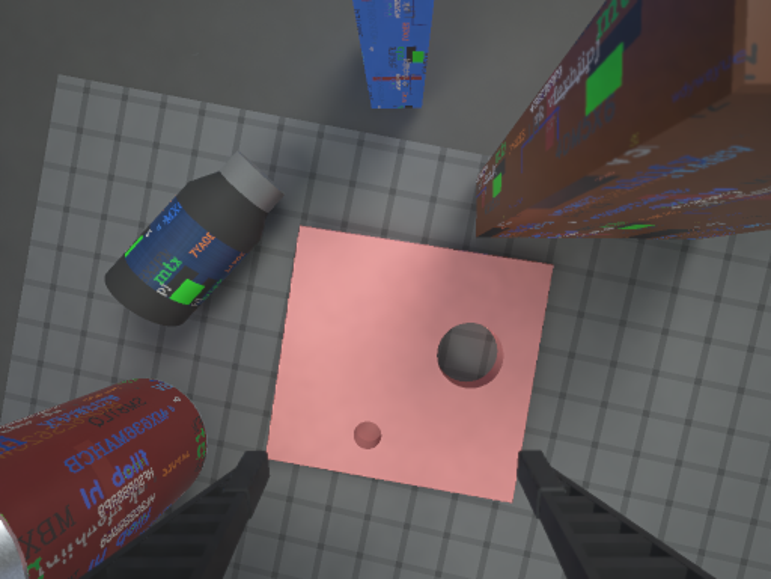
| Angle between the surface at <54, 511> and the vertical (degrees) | 0° |
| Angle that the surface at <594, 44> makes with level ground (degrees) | 90° |
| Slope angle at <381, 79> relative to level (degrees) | 90° |
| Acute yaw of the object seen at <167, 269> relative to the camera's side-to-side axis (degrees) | 46° |
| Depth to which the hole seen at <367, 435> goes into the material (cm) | 1.0 centimetres |
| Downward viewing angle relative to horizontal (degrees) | 87° |
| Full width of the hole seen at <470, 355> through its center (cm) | 3.5 centimetres |
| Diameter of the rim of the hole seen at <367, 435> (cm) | 1.5 centimetres |
